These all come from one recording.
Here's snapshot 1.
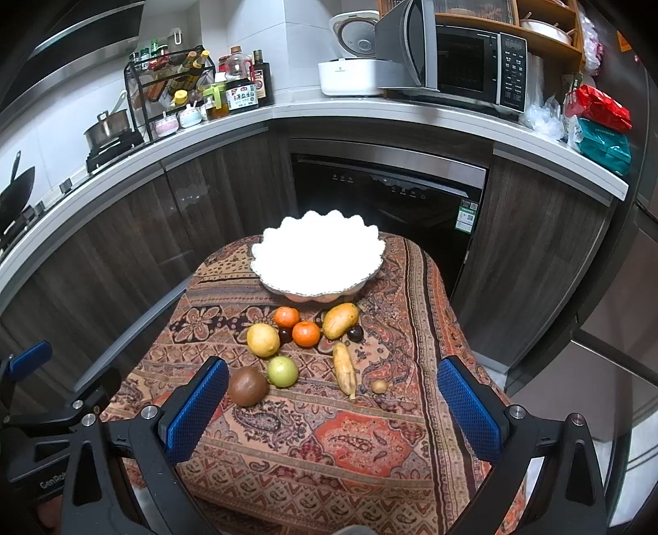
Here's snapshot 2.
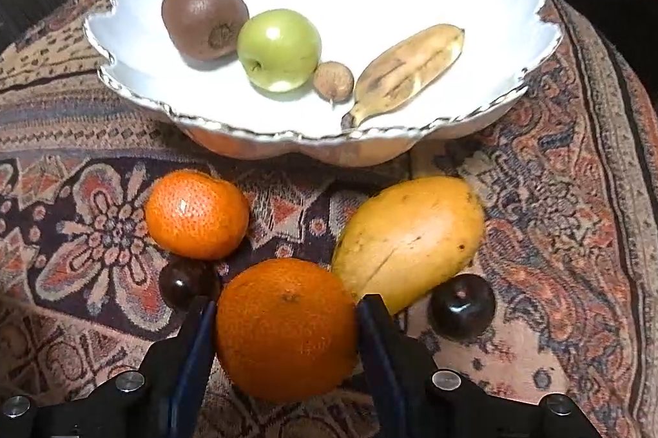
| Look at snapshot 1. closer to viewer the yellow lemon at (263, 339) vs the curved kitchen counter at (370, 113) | yellow lemon |
